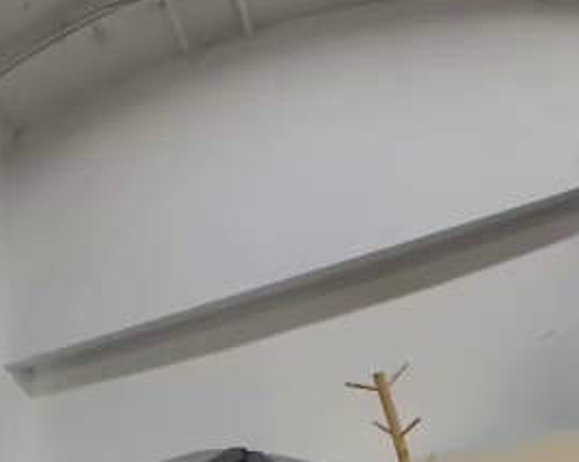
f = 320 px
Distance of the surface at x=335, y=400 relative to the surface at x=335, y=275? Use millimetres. 465 millimetres
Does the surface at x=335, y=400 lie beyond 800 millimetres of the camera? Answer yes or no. yes
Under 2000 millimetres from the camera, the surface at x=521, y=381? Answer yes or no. yes
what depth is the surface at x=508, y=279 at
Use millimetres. 1198 millimetres
